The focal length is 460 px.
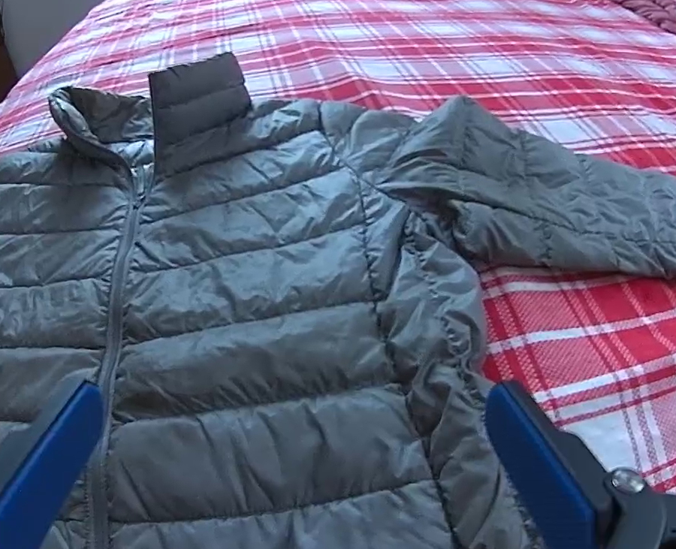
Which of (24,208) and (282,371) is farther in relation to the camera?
(24,208)

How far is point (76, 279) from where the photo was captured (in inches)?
10.92

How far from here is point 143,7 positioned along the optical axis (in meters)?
0.920

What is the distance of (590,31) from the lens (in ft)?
2.235

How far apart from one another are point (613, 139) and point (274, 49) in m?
0.467

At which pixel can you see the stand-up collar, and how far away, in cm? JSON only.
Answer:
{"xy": [155, 108], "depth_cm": 37.1}

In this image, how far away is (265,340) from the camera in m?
0.232

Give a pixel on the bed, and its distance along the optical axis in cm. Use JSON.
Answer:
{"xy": [643, 363], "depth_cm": 21.8}

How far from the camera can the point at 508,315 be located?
9.68 inches

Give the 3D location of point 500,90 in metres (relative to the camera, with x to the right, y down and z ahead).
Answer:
(0.196, -0.213, 0.490)

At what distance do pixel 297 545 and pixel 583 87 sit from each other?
58.9 cm

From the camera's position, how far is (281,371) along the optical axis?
220mm

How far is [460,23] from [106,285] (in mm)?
682

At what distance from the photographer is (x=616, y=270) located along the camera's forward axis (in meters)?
0.263

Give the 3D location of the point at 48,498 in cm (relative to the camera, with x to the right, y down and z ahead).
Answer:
(-6.1, 5.0, 7.7)

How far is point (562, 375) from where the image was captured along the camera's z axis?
8.64 inches

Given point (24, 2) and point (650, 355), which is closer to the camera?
point (650, 355)

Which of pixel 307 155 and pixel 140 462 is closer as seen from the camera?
pixel 140 462

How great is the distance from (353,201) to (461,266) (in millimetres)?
94
